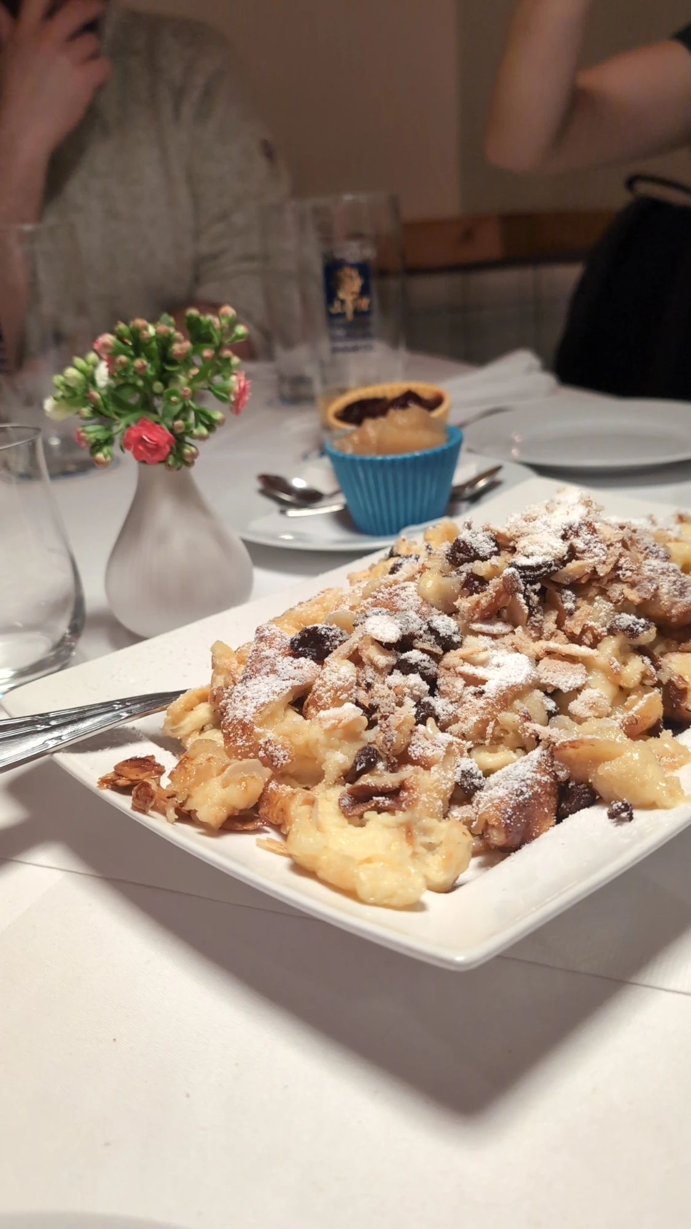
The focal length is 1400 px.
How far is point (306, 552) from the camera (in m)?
0.81
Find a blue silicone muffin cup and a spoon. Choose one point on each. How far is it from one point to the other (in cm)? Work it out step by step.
Blue silicone muffin cup: at (397, 484), depth ≈ 78.7 cm
Spoon: at (455, 491), depth ≈ 84.7 cm
Difference across the image ≈ 3.7 cm
Depth difference = 84.7 - 78.7 = 6.0 cm
Total distance = √(difference across the image² + depth difference²) = √(3.7² + 6.0²) = 7.0 cm
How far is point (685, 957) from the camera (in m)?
0.51
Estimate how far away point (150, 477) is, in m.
0.70
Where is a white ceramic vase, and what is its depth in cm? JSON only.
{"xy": [174, 557], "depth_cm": 70.0}
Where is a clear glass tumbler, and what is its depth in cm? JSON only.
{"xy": [353, 291], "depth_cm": 101.3}
